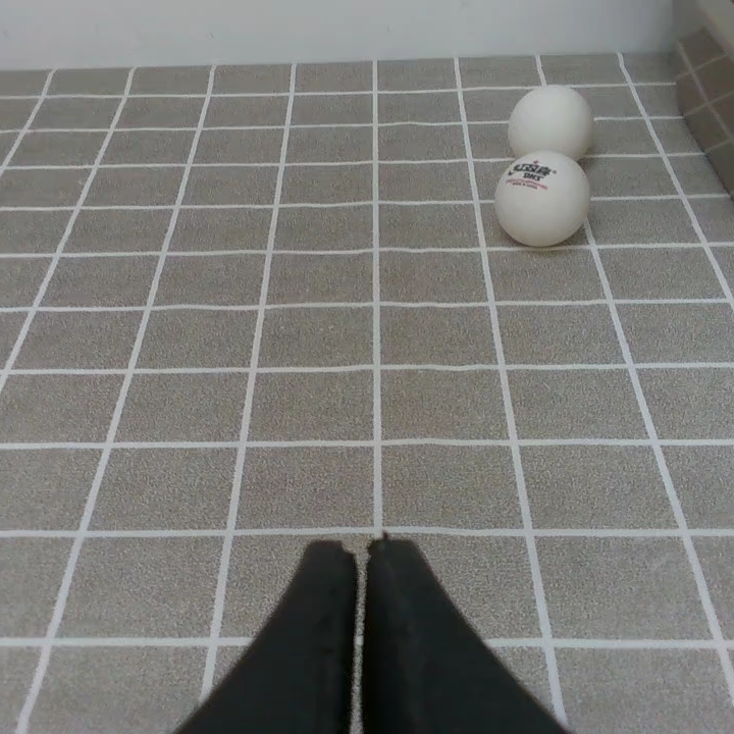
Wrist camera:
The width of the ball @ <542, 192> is 0.041 m.
